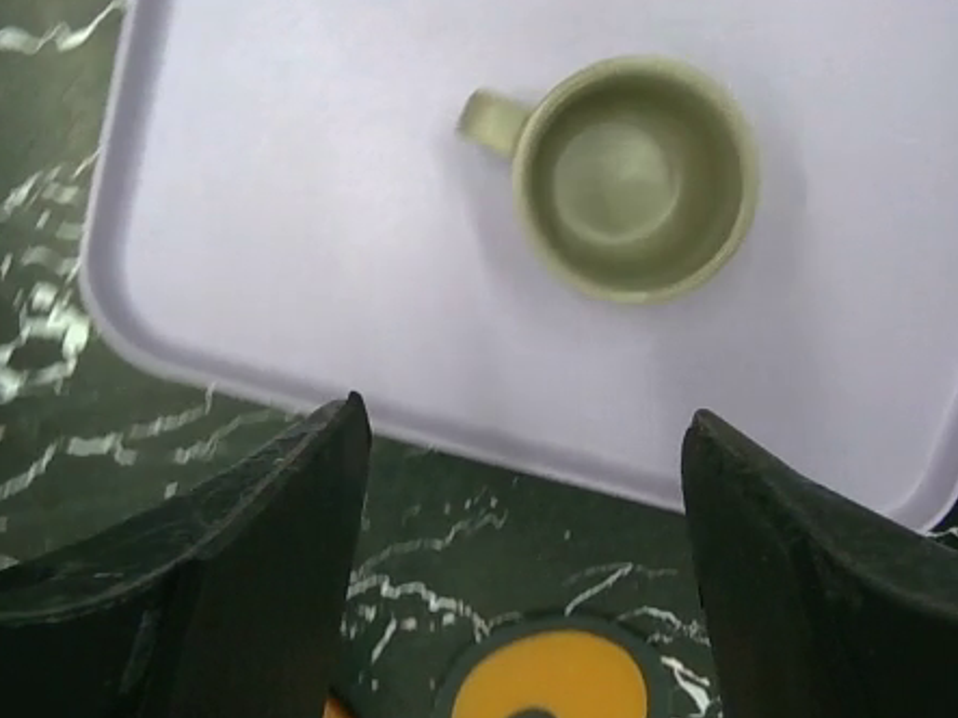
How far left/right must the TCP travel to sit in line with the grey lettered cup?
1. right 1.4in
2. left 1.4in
1
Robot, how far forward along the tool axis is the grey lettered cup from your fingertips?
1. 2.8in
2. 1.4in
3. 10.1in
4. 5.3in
4
